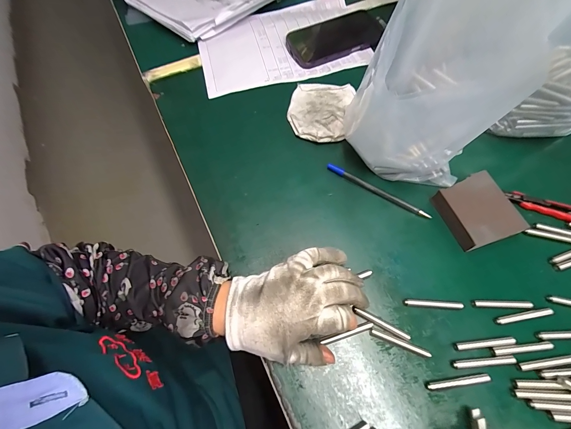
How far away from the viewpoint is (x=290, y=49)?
0.494 metres

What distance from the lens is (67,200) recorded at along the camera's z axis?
182.9 centimetres

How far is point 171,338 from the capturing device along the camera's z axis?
1.388ft

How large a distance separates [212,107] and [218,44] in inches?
5.83

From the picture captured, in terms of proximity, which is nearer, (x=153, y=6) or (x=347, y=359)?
(x=347, y=359)

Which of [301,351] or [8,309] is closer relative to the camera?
[8,309]

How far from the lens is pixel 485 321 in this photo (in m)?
0.293

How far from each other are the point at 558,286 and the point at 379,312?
0.199 meters

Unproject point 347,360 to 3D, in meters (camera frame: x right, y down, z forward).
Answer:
(0.062, 0.145, 0.279)

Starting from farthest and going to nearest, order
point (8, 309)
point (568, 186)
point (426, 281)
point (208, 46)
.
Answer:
point (208, 46)
point (568, 186)
point (426, 281)
point (8, 309)

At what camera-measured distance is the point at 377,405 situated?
10.32 inches

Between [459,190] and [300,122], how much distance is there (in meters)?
0.227

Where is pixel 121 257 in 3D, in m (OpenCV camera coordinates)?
(-0.178, 0.046, 0.306)

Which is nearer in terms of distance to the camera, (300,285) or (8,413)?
(8,413)

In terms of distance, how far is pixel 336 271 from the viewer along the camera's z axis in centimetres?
27.4

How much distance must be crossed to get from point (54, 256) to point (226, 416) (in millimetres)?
274

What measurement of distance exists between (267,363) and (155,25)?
628 millimetres

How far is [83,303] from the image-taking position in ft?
0.876

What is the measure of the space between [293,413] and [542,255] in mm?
324

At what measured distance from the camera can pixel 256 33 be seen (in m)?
0.524

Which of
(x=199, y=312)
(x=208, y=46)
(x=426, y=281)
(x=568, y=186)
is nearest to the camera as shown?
(x=199, y=312)

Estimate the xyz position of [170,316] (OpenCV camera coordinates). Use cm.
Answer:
(-10.7, 9.6, 26.3)

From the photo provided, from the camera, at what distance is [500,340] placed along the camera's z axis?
11.00 inches
